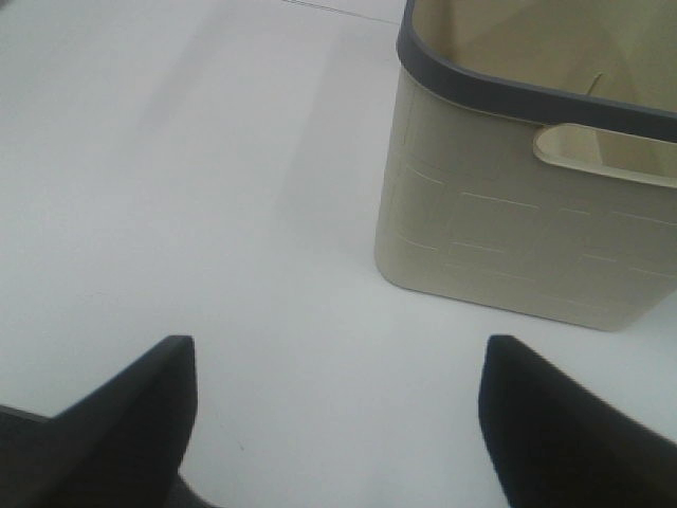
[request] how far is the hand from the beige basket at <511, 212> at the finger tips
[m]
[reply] About 0.237 metres.
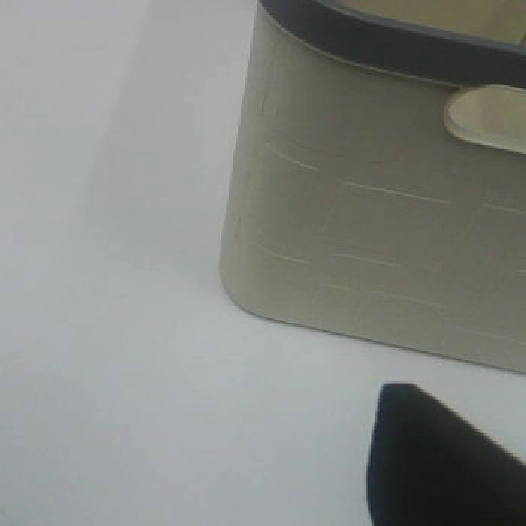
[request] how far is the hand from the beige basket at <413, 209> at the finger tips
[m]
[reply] About 0.237 metres.
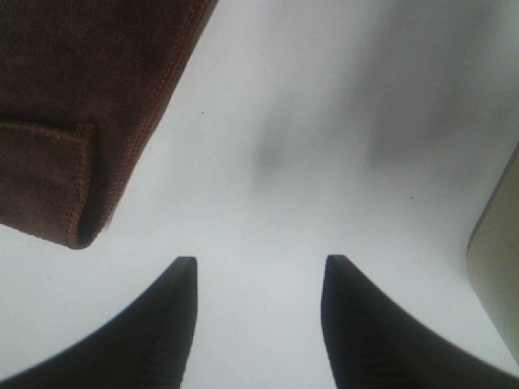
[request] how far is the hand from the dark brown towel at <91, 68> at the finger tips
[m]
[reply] About 0.102 metres.
